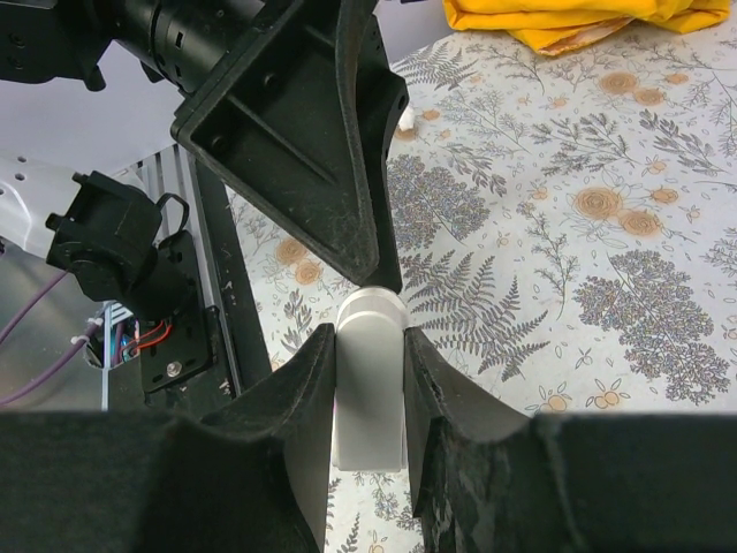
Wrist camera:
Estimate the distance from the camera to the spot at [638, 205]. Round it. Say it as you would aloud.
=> forty centimetres
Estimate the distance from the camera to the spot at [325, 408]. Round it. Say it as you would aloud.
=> eleven centimetres
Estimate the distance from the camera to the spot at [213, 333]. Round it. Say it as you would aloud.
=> forty-four centimetres
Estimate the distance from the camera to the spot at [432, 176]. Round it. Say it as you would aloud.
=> forty-nine centimetres
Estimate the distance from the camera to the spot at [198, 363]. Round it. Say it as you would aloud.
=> forty-two centimetres
